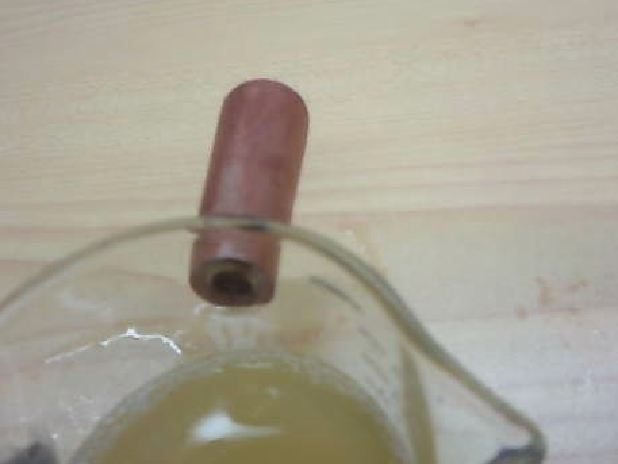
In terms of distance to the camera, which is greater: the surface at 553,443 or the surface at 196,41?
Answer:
the surface at 196,41
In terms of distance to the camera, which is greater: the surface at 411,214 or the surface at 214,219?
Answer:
the surface at 411,214
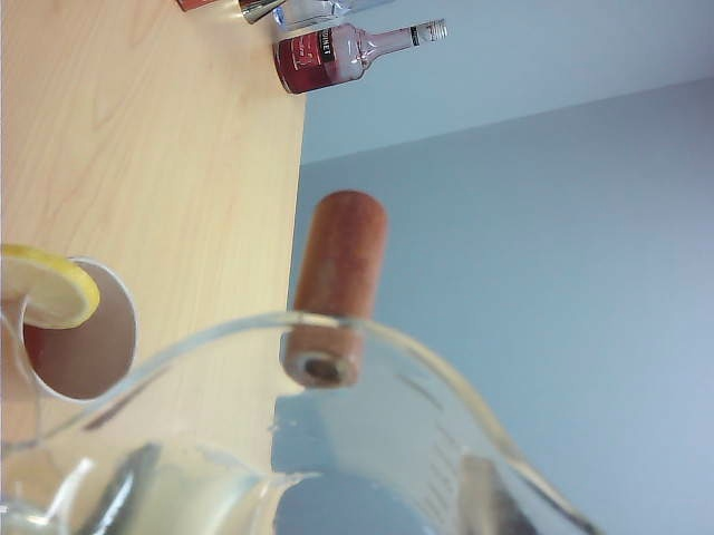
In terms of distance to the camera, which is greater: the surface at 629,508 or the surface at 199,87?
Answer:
the surface at 629,508
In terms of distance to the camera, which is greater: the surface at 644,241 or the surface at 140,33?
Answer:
the surface at 644,241
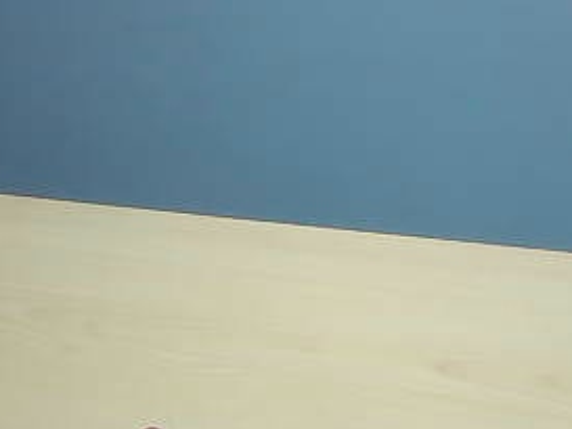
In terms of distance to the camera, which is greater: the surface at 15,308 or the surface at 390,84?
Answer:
the surface at 390,84
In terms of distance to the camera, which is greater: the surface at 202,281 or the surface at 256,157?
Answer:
the surface at 256,157
